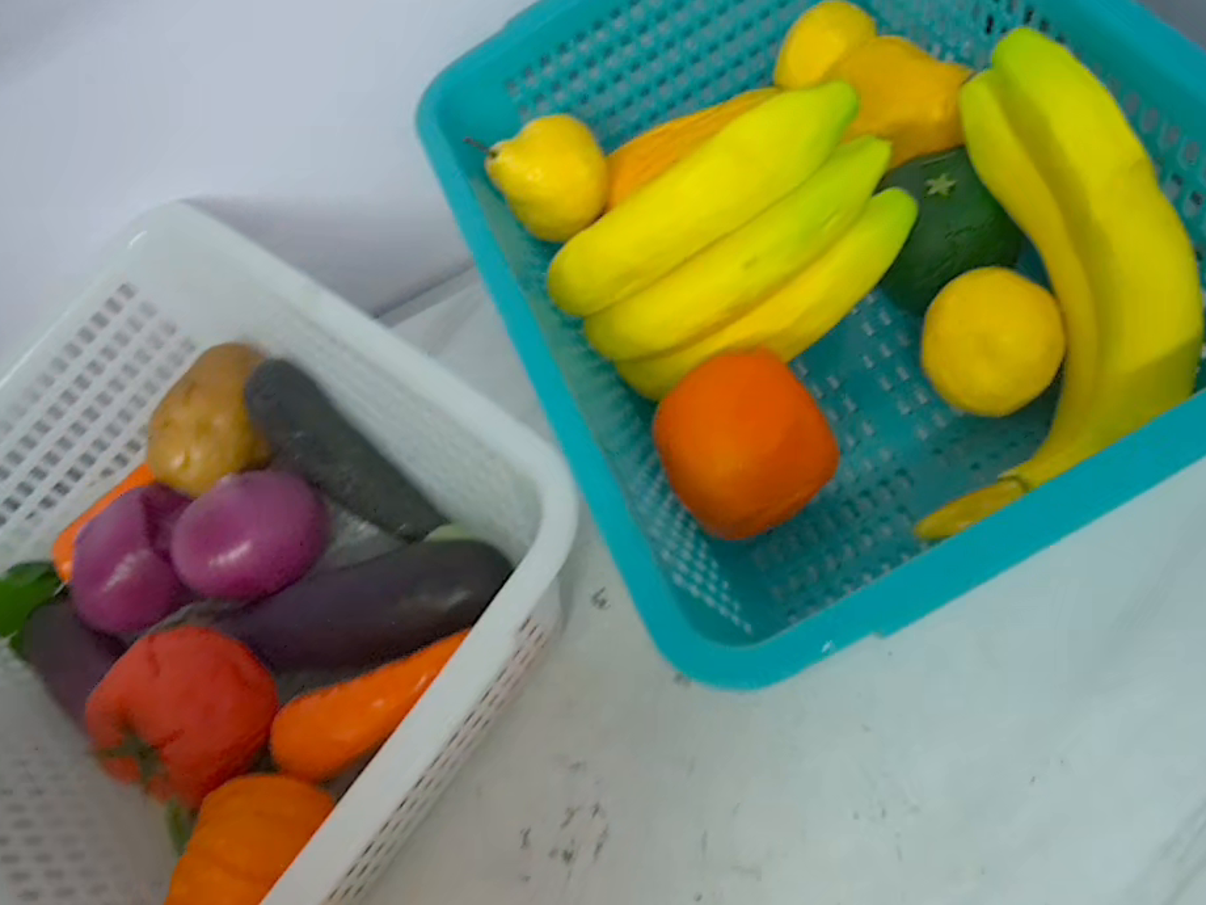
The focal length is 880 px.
### If you faced the camera, which of your ears, right or left, would be nearer to the lemon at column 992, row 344?
a. right
b. left
b

### Which direction word would mislead someone about where the lemon is relative to the orange fruit at column 749, row 449, right or left?
a. left
b. right
a

